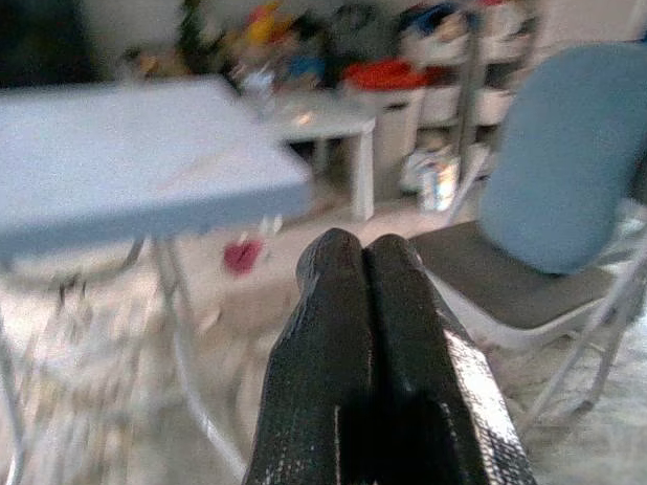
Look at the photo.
1. what depth is the surface at (494, 168) at
0.937 meters
2. how about the surface at (176, 107), is it farther than 1 meter from the camera
Answer yes or no.
No
3. farther from camera: the surface at (581, 339) than the surface at (232, 387)? Answer yes or no.
No
